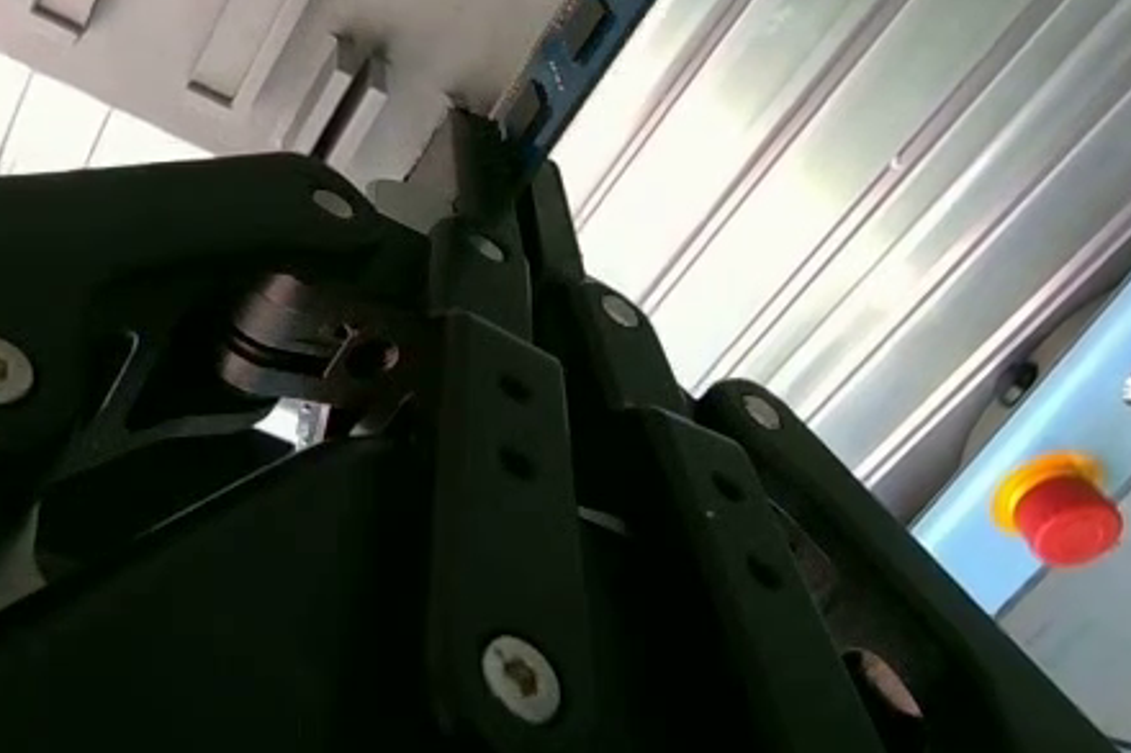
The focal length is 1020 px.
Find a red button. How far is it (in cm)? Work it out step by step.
Position in the image: (1068, 520)
Endpoints: (1027, 540), (1109, 499)
Span in pixels = √((1109 − 1027)² + (540 − 499)²) = 92 px
Actual span ≈ 2.8 cm
Depth = focal length × actual span / span in pixels = 1020 × 2.8 / 92 = 31.0 cm
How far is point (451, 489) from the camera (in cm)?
8.0
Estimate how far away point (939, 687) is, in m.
0.095
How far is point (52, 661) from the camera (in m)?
0.060
